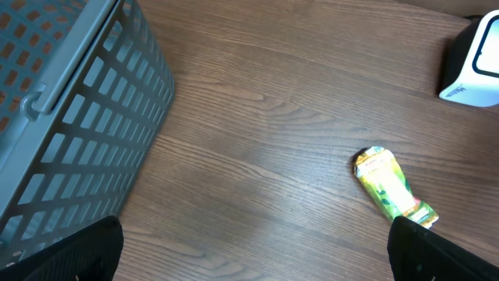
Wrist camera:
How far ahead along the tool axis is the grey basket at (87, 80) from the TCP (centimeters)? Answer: 14.7 cm.
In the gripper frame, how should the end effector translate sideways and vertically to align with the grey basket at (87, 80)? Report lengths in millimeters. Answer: Left 141 mm, up 23 mm.
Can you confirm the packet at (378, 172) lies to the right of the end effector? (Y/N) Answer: Y.
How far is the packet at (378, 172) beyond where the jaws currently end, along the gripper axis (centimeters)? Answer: 25.8 cm.
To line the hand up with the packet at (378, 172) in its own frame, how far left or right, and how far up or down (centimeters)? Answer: Right 19.8 cm, down 14.3 cm.
